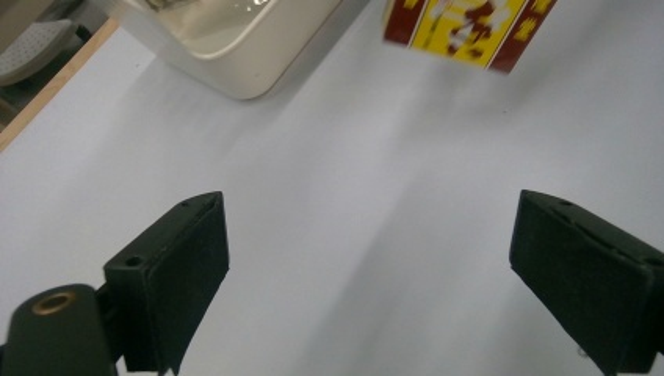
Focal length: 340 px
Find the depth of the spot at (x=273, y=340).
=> Roughly 0.166 metres.
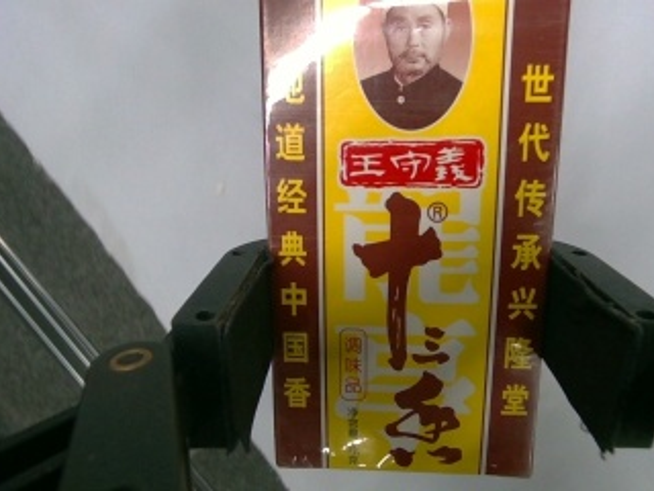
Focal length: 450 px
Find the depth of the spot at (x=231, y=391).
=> Roughly 0.067 metres.
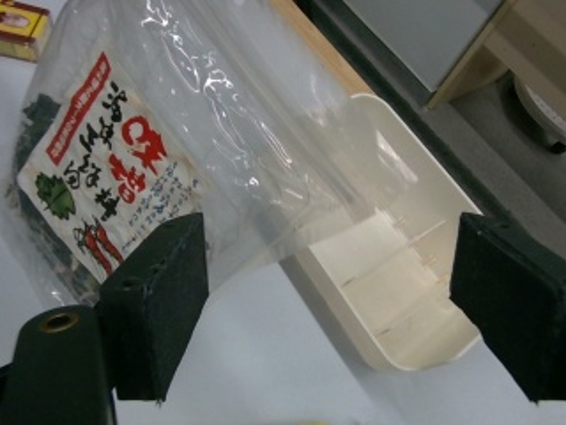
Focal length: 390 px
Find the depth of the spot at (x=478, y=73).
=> Roughly 1.544 metres.
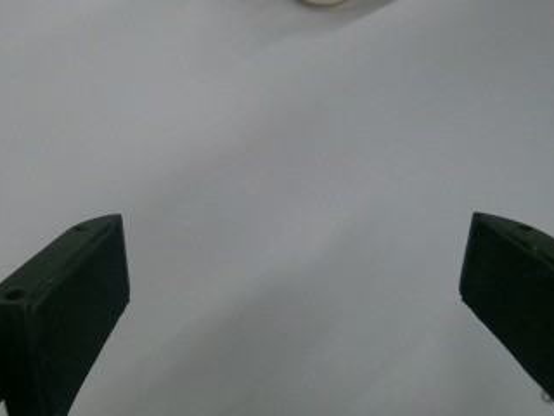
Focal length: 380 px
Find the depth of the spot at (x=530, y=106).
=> Roughly 0.195 metres.
